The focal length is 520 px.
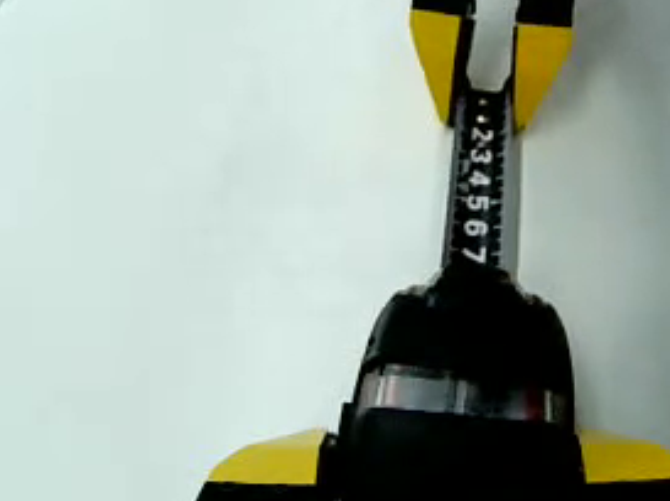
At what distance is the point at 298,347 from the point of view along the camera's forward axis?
0.607ft

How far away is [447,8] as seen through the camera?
176mm

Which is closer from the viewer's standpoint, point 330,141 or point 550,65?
point 550,65

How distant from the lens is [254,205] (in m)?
0.21

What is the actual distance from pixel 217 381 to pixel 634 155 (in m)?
0.19

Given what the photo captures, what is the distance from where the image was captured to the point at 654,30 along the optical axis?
0.21 metres

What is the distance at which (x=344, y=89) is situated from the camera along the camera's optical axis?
0.753 ft

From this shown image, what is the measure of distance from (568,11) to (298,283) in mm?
141

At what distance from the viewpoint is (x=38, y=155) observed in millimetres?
260

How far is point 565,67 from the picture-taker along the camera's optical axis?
21.0 cm

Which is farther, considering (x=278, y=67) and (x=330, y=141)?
(x=278, y=67)

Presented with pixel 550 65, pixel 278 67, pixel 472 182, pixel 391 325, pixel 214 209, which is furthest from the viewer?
pixel 278 67

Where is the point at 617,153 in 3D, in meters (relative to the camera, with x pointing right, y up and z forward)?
(0.113, 0.038, 0.187)

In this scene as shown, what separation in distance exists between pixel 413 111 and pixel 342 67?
4.5 centimetres

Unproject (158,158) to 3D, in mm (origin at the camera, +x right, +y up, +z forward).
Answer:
(-86, 40, 237)

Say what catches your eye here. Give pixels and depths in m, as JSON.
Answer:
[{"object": "blade", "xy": [479, 205], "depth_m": 0.187}, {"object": "case", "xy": [455, 448], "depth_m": 0.079}]

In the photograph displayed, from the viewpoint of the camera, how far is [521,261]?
0.18m

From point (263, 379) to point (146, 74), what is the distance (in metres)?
0.18
